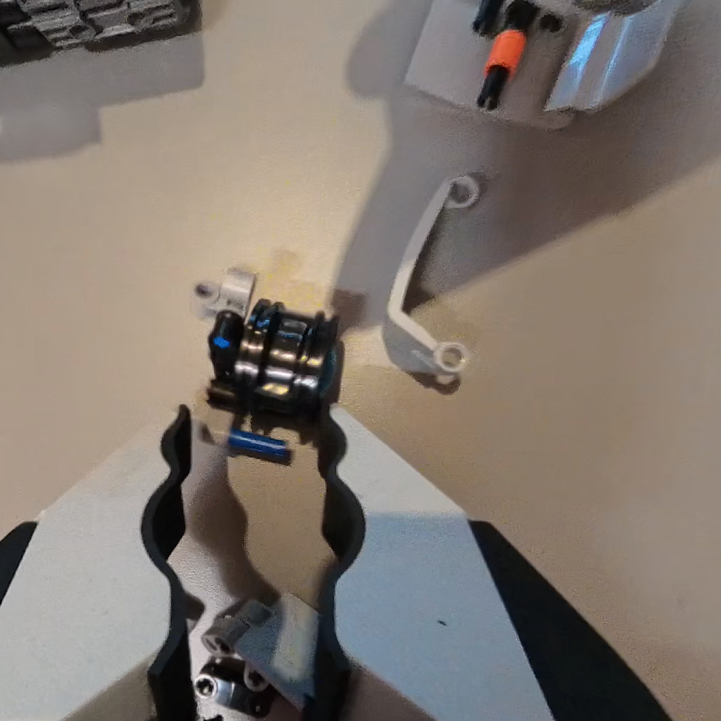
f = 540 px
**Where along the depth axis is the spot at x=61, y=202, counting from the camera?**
16.3 cm.

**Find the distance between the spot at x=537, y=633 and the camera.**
7.4 cm.

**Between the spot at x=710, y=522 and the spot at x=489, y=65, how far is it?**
12.8 cm.

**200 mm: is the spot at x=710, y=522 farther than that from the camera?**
No.

